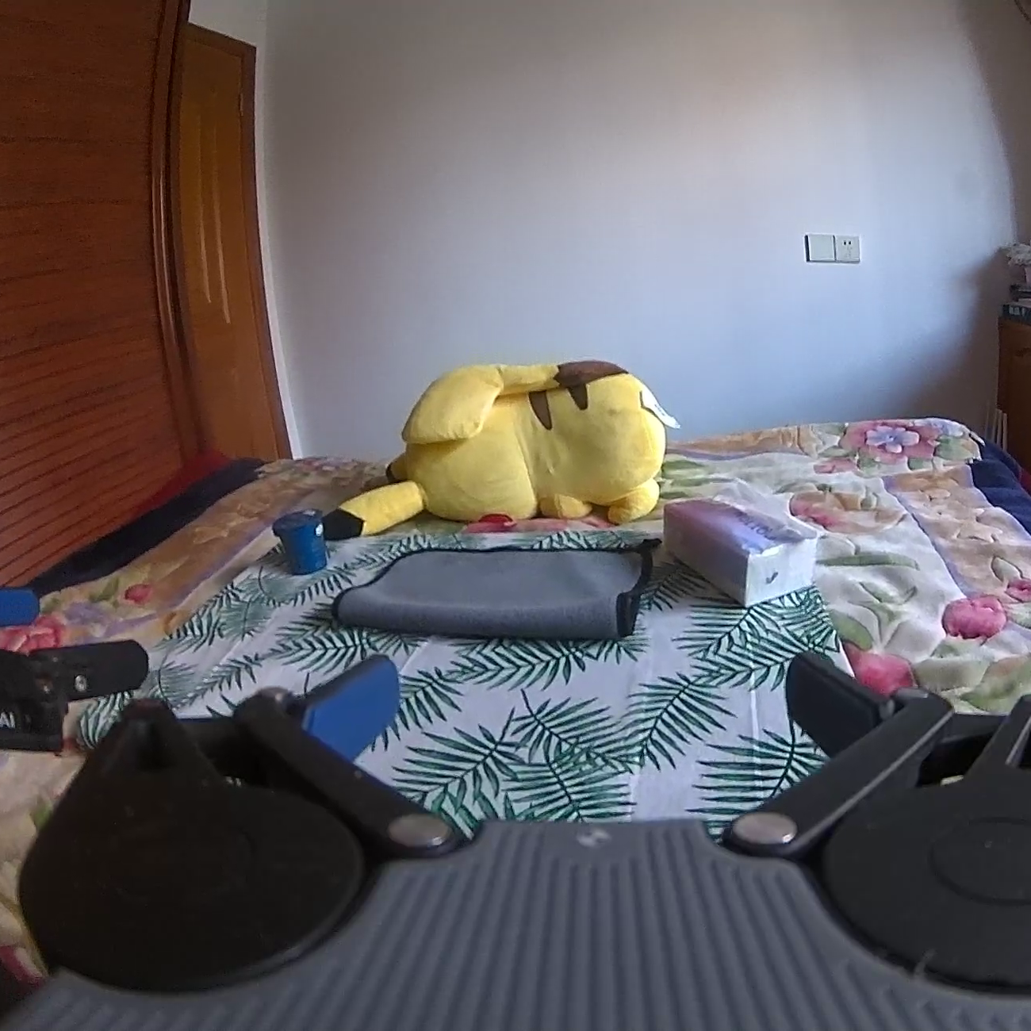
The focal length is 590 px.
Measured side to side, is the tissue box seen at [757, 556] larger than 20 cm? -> no
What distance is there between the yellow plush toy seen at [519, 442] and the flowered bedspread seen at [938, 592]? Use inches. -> approx. 23.0 in
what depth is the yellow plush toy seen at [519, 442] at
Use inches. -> approx. 32.6 in
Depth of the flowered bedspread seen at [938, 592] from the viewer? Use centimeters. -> approx. 55.0 cm
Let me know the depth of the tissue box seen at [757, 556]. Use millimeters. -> approx. 519 mm
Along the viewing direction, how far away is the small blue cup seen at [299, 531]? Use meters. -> approx. 0.652 m
